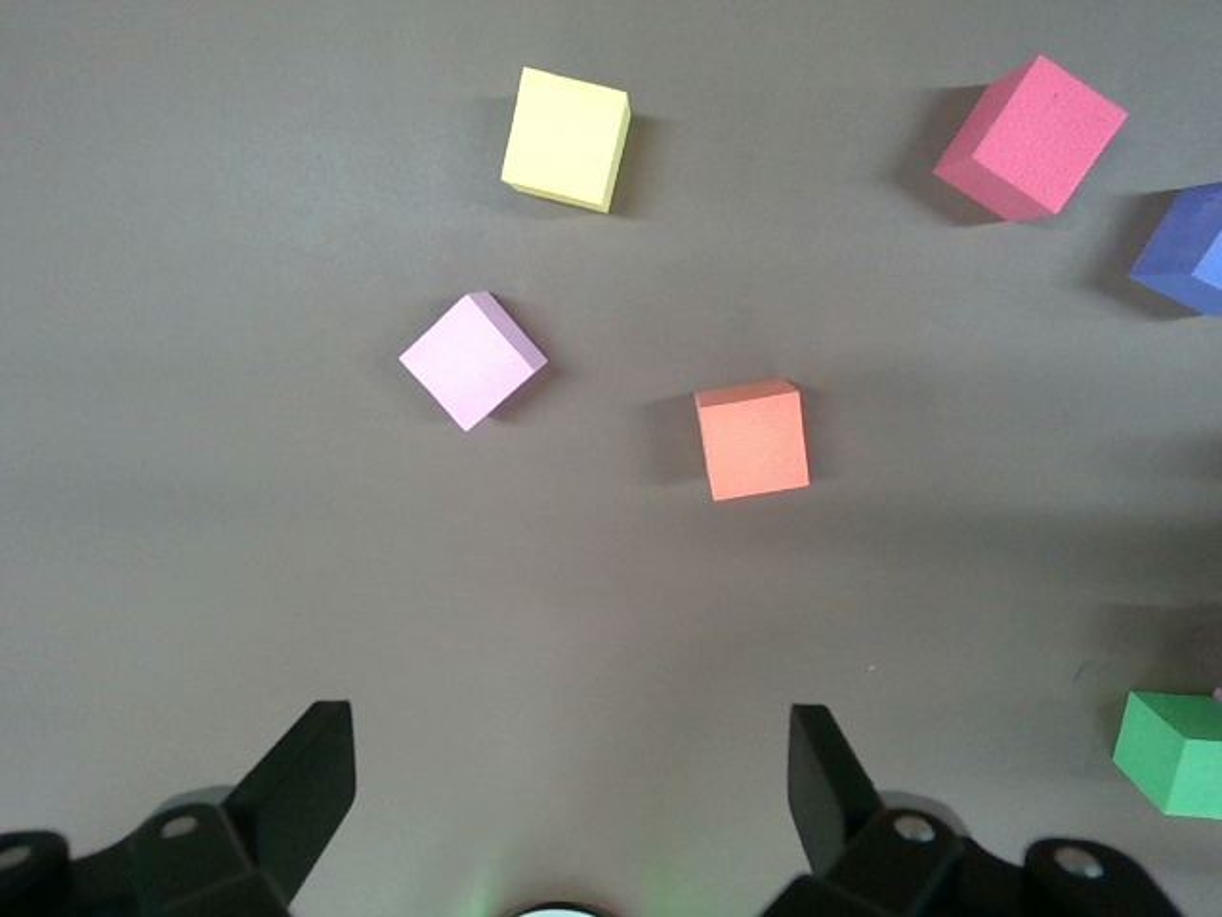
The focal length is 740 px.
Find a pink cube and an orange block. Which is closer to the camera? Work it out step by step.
Pink cube: pixel (1037, 128), depth ≈ 40.4 cm
Orange block: pixel (753, 434), depth ≈ 45.3 cm
Comparison: 40.4 < 45.3
Answer: pink cube
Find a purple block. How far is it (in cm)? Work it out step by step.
Location: (472, 358)
Opposite edges: (439, 320), (505, 396)
Size in the image = √((505 - 439)² + (396 - 320)²) = 101 px
Physical size ≈ 6.1 cm
Depth = focal length × physical size / size in the image = 740 × 6.1 / 101 = 44.7 cm
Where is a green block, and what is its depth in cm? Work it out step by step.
Location: (1169, 746)
Opposite edges: (1167, 694), (1167, 812)
Size in the image = 812 - 694 = 118 px
Physical size ≈ 8.3 cm
Depth = focal length × physical size / size in the image = 740 × 8.3 / 118 = 52.1 cm
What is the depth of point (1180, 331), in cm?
48.7
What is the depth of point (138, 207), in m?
0.498
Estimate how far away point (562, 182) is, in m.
0.423
